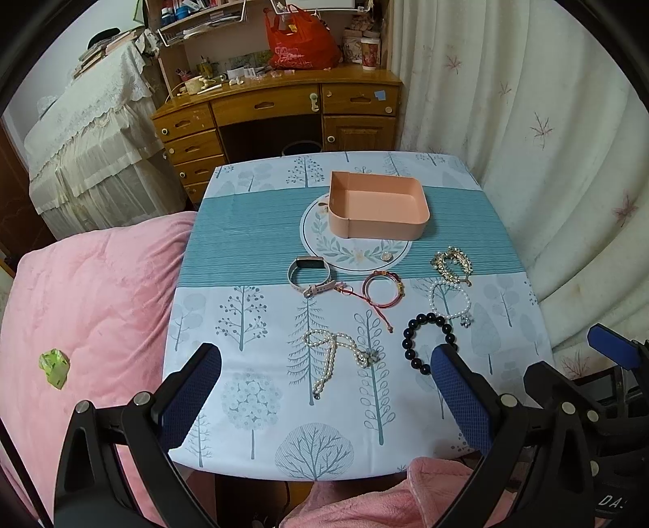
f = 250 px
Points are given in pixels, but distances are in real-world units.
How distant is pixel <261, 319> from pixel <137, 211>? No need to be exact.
About 143 centimeters apart.
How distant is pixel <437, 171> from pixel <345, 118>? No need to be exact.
About 64 centimeters apart.
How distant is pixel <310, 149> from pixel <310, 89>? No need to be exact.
About 52 centimeters apart.
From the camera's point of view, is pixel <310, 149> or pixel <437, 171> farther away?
Pixel <310, 149> is further.
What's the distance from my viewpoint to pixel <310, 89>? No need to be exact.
83 centimeters, roughly.
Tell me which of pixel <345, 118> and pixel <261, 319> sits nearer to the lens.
Pixel <261, 319>, by the look of it.
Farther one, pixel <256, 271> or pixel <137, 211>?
Pixel <137, 211> is farther.
